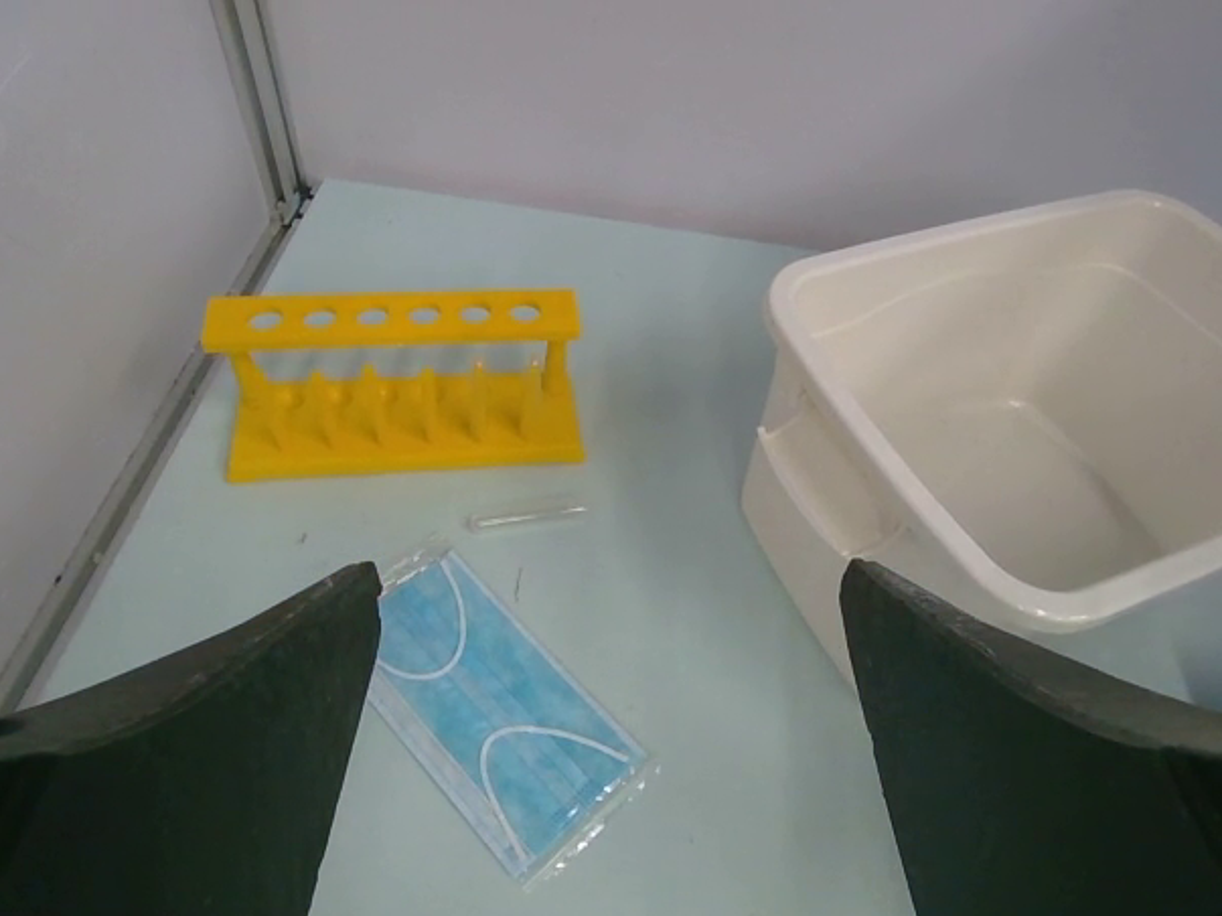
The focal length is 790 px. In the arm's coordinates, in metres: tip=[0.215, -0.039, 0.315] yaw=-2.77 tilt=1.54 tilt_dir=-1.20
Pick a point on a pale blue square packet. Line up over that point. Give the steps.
Pale blue square packet: at (533, 760)
Where the gripper would land: (553, 902)
Gap right in the image ≈ -0.014 m
Gap up in the image ≈ 0.070 m
Image right, in the arm's axes = (cos(yaw), sin(yaw)) = (cos(-2.77), sin(-2.77)) = (-0.932, -0.363)
Image up, in the arm's axes = (-sin(yaw), cos(yaw)) = (0.363, -0.932)
Move = gap right × image right + gap up × image up = -0.014 × (-0.932, -0.363) + 0.070 × (0.363, -0.932) = (0.038, -0.060) m
Target = tip + move = (0.215, -0.039) + (0.038, -0.060) = (0.253, -0.099) m
Distance to move = √(0.038² + (-0.060)²) = 0.071 m
Already lined up (within 0.02 m)? 0.071 ≥ 0.02, so no
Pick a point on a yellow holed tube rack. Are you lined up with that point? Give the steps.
Yellow holed tube rack: at (365, 424)
Where the gripper would land: (553, 902)
Gap right in the image ≈ -0.143 m
Gap up in the image ≈ 0.290 m
Image right, in the arm's axes = (cos(yaw), sin(yaw)) = (cos(-2.77), sin(-2.77)) = (-0.932, -0.363)
Image up, in the arm's axes = (-sin(yaw), cos(yaw)) = (0.363, -0.932)
Move = gap right × image right + gap up × image up = -0.143 × (-0.932, -0.363) + 0.290 × (0.363, -0.932) = (0.239, -0.218) m
Target = tip + move = (0.215, -0.039) + (0.239, -0.218) = (0.454, -0.257) m
Distance to move = √(0.239² + (-0.218)²) = 0.323 m
Lined up (within 0.02 m)? 0.323 ≥ 0.02, so no
